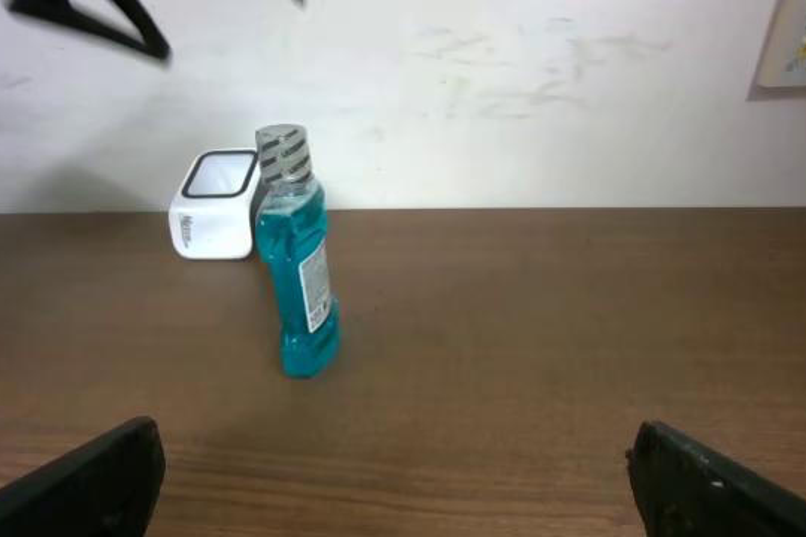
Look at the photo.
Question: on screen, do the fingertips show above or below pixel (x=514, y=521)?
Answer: above

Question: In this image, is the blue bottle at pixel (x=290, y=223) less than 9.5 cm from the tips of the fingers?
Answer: no

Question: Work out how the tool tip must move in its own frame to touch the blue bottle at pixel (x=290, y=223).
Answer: left: 6.5 cm, down: 2.8 cm and forward: 21.0 cm

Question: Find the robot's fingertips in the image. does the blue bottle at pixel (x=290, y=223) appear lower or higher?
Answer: higher

